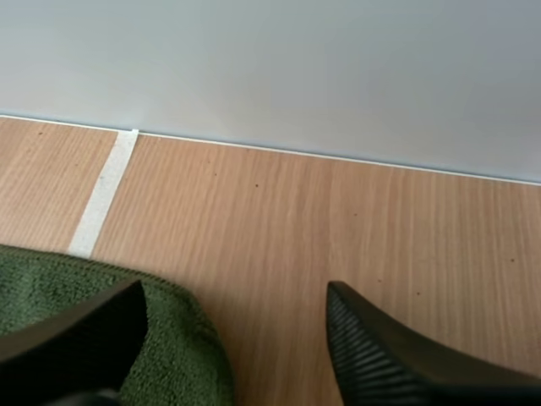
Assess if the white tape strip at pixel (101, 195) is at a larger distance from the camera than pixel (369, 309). Yep.
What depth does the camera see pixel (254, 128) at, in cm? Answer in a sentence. Pixel (254, 128) sits about 14.4 cm away.
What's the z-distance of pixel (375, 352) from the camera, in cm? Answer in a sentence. It's 7.2 cm away.
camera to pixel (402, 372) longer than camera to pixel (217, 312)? Nope.
